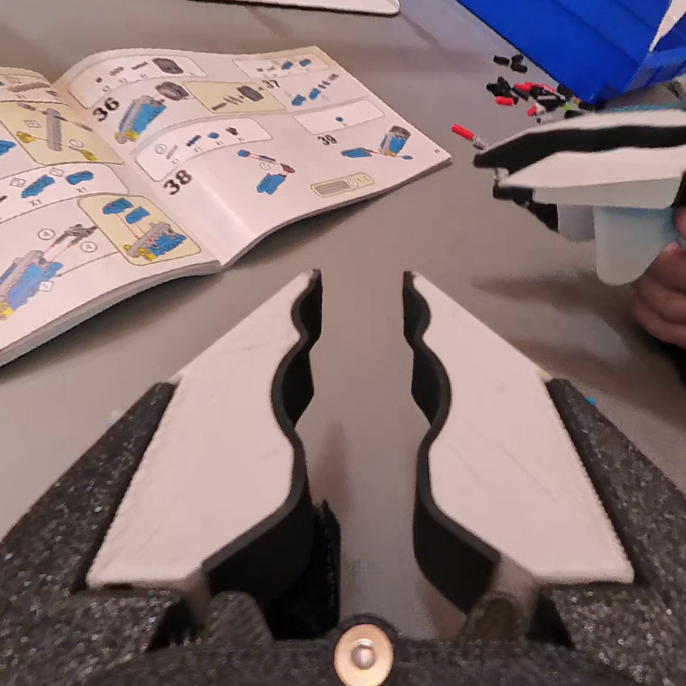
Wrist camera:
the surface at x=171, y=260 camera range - 196 mm
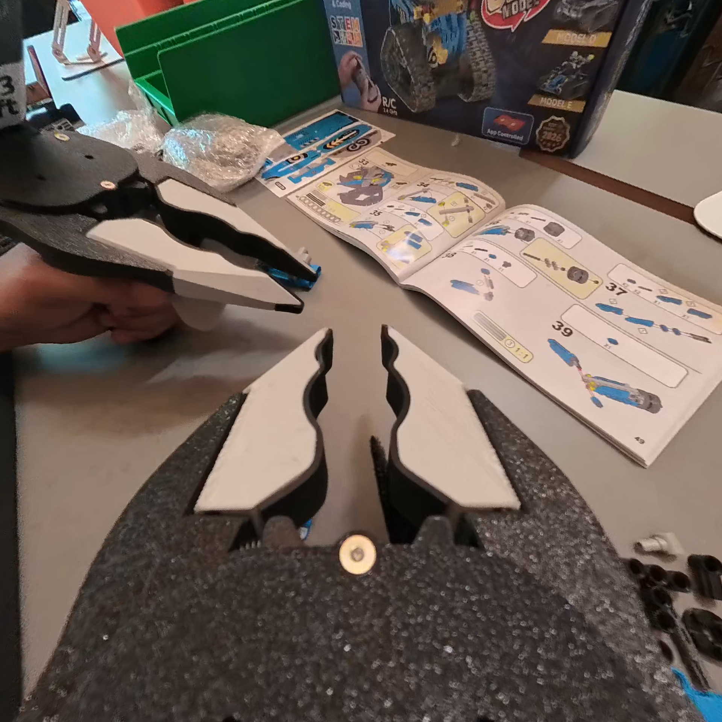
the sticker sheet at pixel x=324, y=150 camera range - 376 mm
